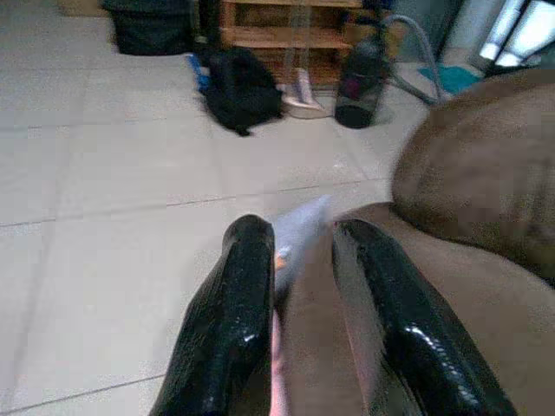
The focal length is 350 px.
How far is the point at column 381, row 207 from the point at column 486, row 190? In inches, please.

7.6 inches.

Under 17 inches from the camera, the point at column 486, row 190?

No.

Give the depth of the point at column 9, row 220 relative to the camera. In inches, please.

41.1 inches.

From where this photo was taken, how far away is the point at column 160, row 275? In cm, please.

95.9 centimeters.

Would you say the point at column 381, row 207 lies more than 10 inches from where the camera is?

Yes.

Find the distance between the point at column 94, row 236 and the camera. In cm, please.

103.2 centimeters.

